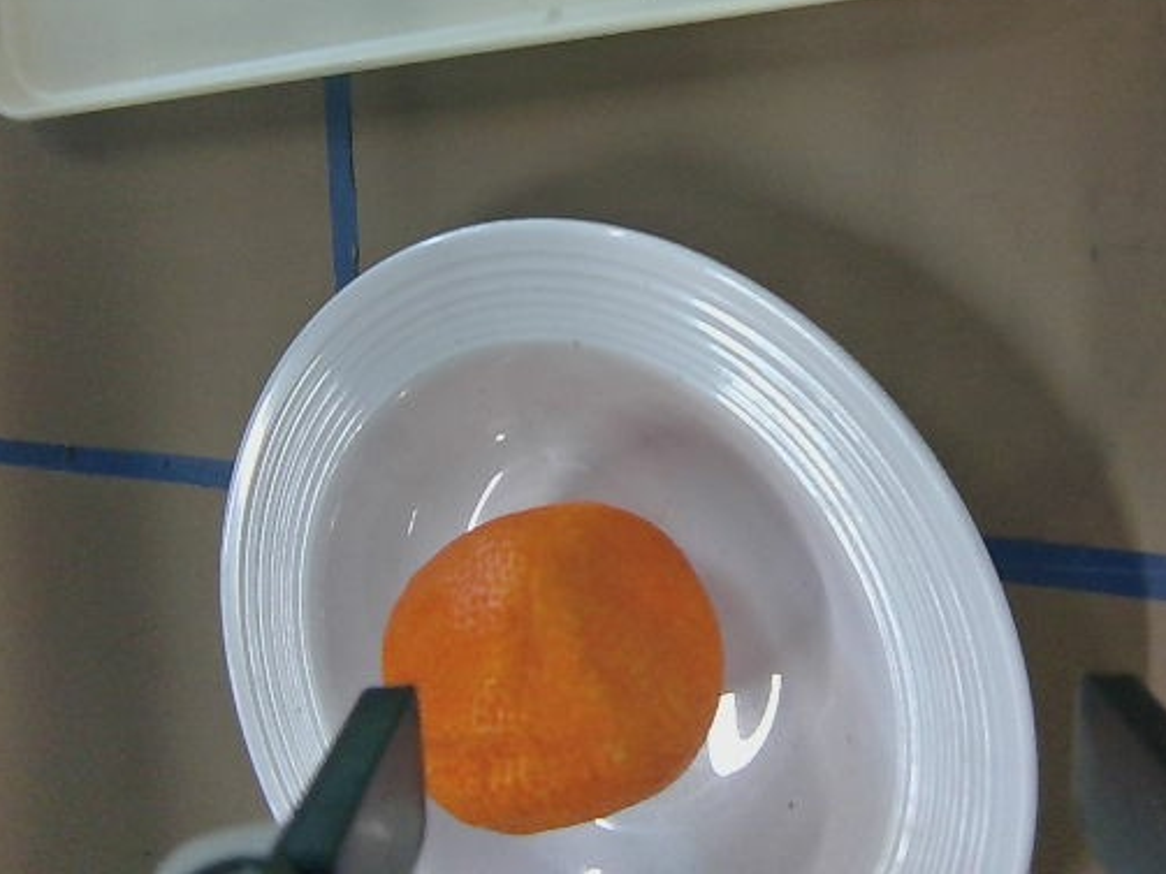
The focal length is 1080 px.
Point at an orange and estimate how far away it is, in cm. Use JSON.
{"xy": [552, 641], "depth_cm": 22.3}
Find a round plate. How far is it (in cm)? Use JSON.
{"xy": [511, 365], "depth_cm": 26.5}
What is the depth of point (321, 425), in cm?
28.8
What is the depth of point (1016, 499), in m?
0.236
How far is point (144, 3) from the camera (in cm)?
34.3
